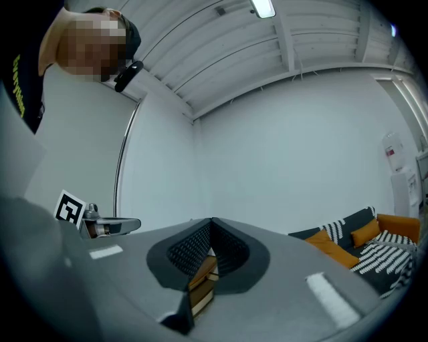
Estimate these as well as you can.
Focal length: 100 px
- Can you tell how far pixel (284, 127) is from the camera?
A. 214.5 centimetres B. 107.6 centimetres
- B
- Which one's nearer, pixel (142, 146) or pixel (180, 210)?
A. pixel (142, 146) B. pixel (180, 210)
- A
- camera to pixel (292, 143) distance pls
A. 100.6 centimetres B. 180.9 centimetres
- A
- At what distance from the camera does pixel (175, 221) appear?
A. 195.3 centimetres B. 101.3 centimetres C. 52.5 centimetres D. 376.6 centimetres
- B
